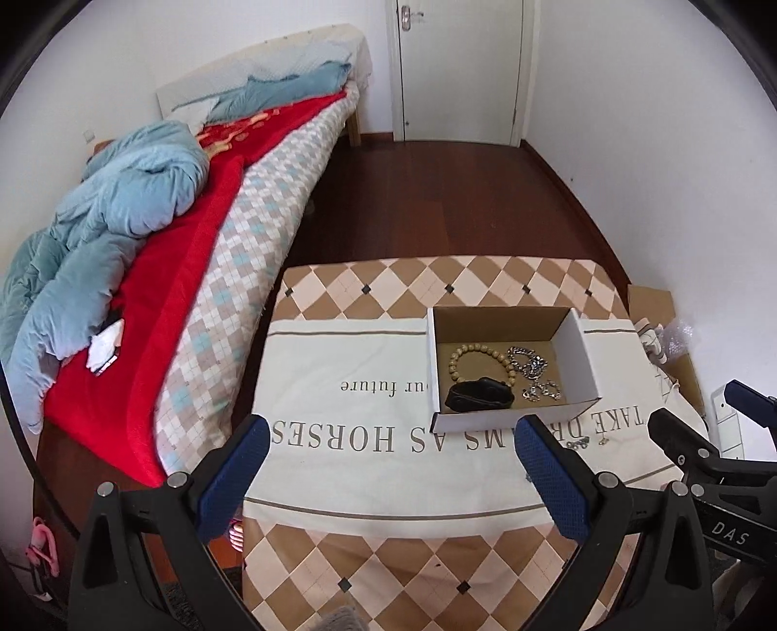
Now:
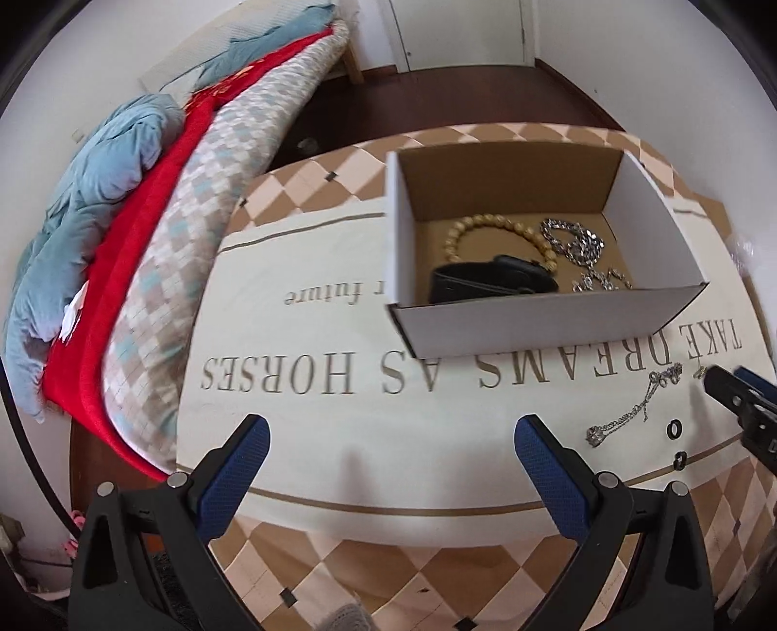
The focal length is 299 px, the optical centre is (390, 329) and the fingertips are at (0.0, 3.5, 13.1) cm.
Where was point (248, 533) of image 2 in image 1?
[317, 542]
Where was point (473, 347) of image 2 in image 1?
[465, 428]
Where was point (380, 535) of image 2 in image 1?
[409, 533]
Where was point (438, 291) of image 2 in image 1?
[452, 401]
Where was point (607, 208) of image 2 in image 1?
[553, 338]
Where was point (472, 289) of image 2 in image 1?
[471, 402]
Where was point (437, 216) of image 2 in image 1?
[445, 341]
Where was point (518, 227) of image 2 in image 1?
[494, 354]
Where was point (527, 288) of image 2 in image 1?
[498, 401]
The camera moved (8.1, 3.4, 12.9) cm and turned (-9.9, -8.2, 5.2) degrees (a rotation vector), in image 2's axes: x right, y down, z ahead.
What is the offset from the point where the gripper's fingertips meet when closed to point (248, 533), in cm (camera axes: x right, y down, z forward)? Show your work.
Same point in image 1: (317, 542)
Lens distortion: too large to triangulate
Depth ~ 16.0 cm
Right of the camera ~ -10.3 cm
Down from the camera ~ 14.7 cm
Offset = (right, down, depth) - fingertips = (-10.3, 14.7, 16.0) - (0.0, 3.5, 13.1) = (-10.3, 11.2, 2.9) cm
Between the fingers? no
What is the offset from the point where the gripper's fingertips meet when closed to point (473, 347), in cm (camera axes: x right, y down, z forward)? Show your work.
Same point in image 1: (465, 428)
Lens distortion: too large to triangulate
Depth ~ 16.7 cm
Right of the camera = (x - centre x) * depth / focal length = (473 - 390) * 16.7 / 299 = 4.6 cm
Down from the camera = (y - centre y) * depth / focal length = (347 - 329) * 16.7 / 299 = 1.0 cm
Offset = (right, down, depth) - fingertips = (4.6, 1.0, 16.7) - (0.0, 3.5, 13.1) = (4.6, -2.5, 3.6) cm
Between the fingers? no
